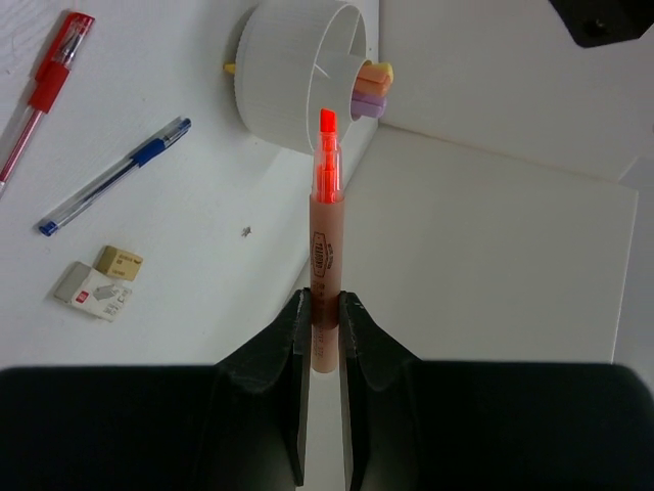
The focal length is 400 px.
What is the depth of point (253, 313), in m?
0.633
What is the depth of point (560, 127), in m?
0.762
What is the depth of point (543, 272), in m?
0.727
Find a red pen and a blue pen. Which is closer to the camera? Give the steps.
Red pen: at (325, 202), depth ≈ 12.0 cm
Blue pen: at (176, 130), depth ≈ 33.7 cm
Compare the depths: 12.0 < 33.7
Closer to the camera: red pen
